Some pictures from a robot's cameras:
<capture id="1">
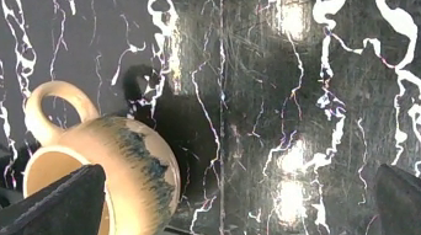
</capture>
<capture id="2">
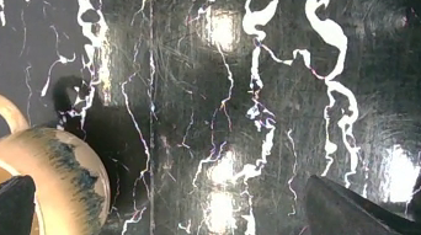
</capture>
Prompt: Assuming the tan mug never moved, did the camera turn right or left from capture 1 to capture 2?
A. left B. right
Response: B

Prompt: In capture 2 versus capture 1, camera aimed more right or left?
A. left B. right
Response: B

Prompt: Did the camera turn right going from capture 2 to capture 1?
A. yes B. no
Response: B

